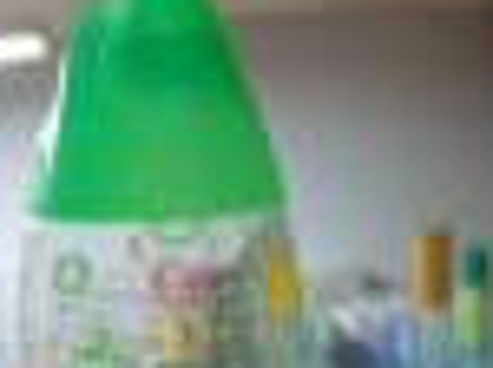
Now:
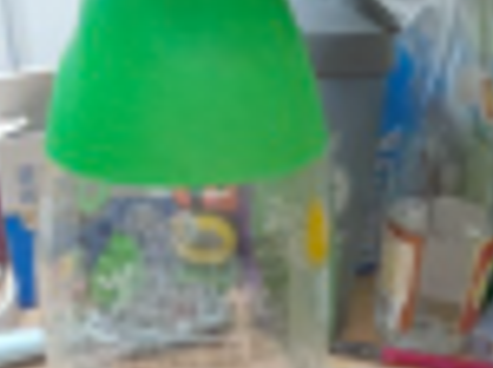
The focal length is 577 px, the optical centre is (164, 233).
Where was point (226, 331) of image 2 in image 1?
moved
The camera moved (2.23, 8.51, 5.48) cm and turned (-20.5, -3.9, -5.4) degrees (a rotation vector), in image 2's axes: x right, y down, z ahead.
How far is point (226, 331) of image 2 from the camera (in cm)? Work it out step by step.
In image 1: it moved, so can't triangulate
Depth ≈ 9.4 cm
